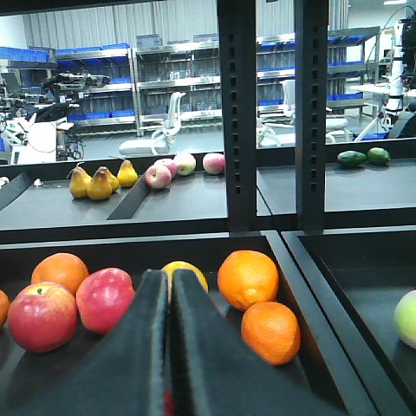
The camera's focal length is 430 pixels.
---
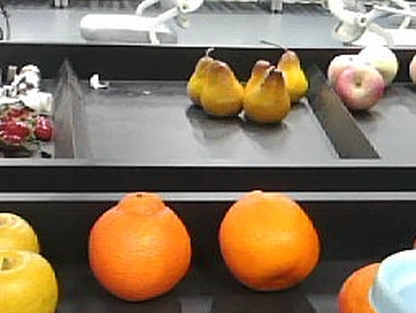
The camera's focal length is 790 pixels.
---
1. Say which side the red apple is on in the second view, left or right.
right
